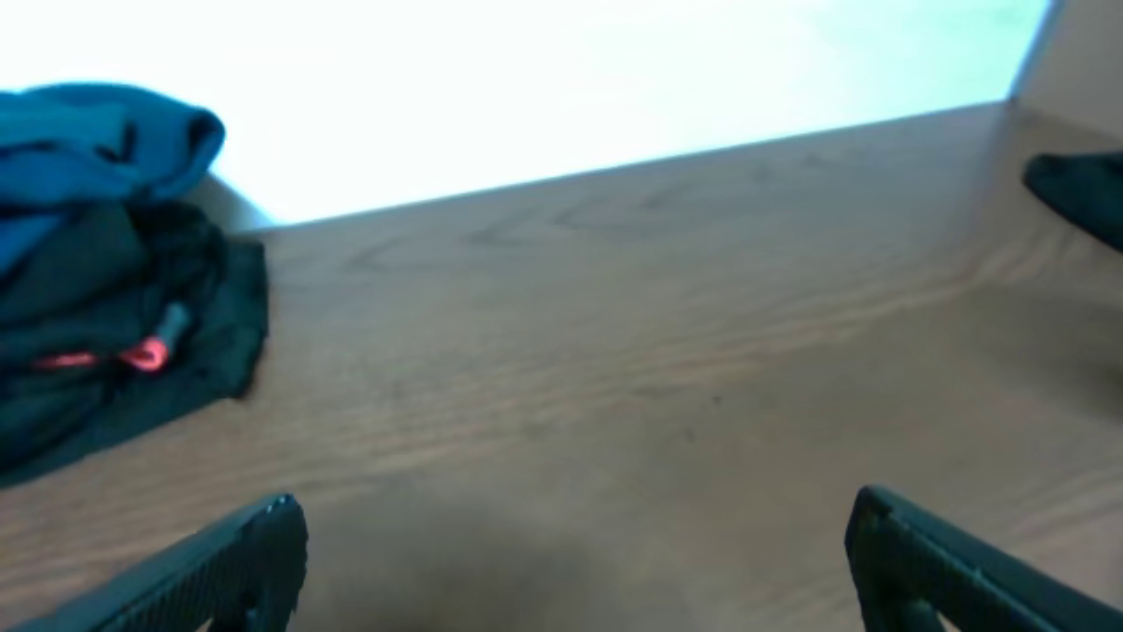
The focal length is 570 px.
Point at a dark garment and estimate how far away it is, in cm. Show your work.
Position in the image: (76, 409)
Edge pixels: (133, 209), (133, 436)
Apparent size = 436 - 209 = 227 px
True size: about 13.9 cm
Distance = focal length * true size / apparent size = 570 * 13.9 / 227 = 34.9 cm
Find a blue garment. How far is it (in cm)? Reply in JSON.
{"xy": [102, 141], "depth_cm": 33.1}
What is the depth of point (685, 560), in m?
0.286
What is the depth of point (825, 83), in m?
0.734
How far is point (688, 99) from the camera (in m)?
0.668
